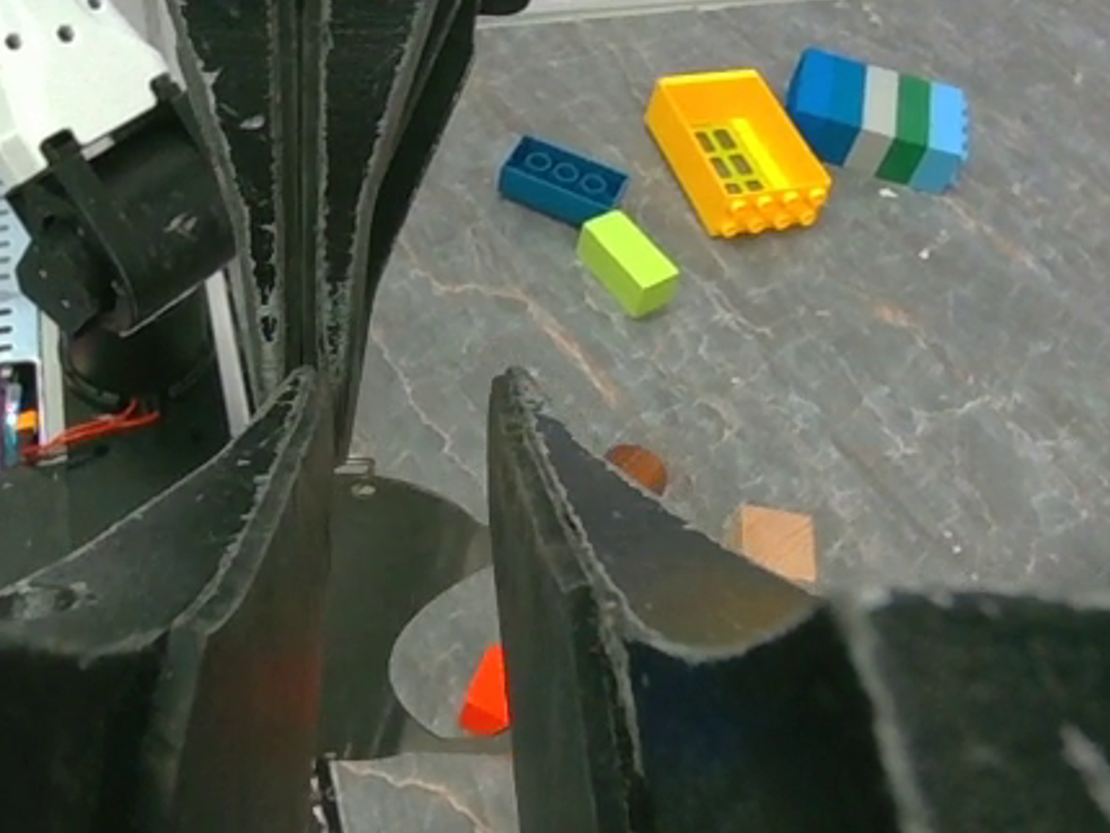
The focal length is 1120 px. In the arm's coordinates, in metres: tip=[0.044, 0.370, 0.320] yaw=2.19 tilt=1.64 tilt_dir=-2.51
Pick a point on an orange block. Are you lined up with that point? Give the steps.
Orange block: pixel (477, 712)
Going straight down, the gripper lands: below the image
Offset right in the image ≈ 0.049 m
Offset up in the image ≈ 0.073 m
Image right, in the arm's axes = (cos(yaw), sin(yaw)) = (cos(2.19), sin(2.19)) = (-0.580, 0.814)
Image up, in the arm's axes = (-sin(yaw), cos(yaw)) = (-0.814, -0.580)
Move = offset right * image right + offset up * image up = 0.049 * (-0.580, 0.814) + 0.073 * (-0.814, -0.580) = (-0.088, -0.002) m
New position = tip + move = (0.044, 0.370) + (-0.088, -0.002) = (-0.044, 0.368) m
Length of the move = sqrt((-0.088)^2 + (-0.002)^2) = 0.088 m
Lined up (within 0.02 m)? 0.088 >= 0.02, so no
